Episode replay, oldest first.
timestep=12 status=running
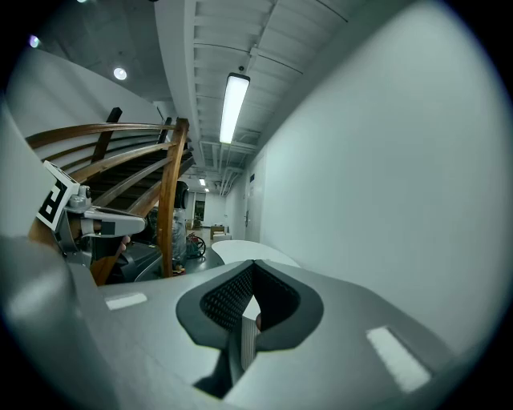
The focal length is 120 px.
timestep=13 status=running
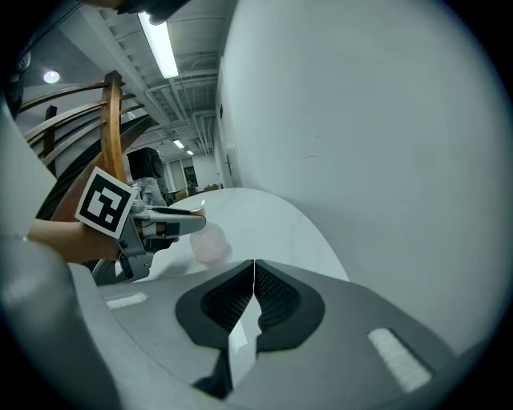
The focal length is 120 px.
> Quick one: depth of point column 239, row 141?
3.1 ft
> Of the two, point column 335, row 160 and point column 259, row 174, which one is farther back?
point column 259, row 174
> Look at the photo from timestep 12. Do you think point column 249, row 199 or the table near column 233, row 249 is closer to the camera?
the table near column 233, row 249
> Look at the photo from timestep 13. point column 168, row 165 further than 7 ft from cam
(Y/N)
Y
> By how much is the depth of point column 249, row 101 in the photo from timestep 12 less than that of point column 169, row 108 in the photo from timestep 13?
1.6 ft
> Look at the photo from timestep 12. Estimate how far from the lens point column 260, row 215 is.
5.4 ft
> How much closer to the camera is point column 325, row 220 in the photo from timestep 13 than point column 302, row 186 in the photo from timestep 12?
1.8 ft
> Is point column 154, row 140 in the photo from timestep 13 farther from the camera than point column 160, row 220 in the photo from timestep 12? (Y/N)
Y
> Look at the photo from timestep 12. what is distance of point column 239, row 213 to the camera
10.1 ft
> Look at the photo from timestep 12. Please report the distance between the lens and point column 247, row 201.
7.8 ft
